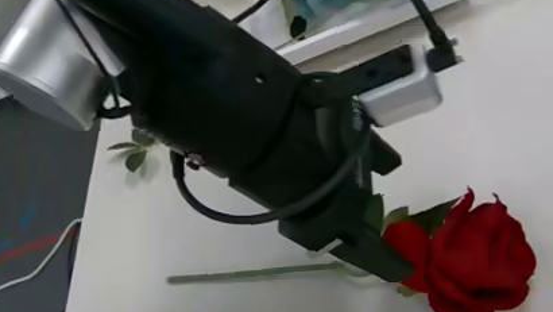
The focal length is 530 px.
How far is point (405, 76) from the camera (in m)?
0.286
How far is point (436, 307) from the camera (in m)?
0.365
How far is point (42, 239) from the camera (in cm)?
184.9
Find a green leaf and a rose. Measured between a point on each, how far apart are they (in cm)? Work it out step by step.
Green leaf: pixel (134, 162), depth ~ 65.2 cm
Rose: pixel (471, 268), depth ~ 34.9 cm
Offset in the image plane ~ 27.8 cm
Depth offset = 65.2 - 34.9 = 30.3 cm
Distance = sqrt(offset in the image plane**2 + depth offset**2) = sqrt(27.8**2 + 30.3**2) = 41.1 cm
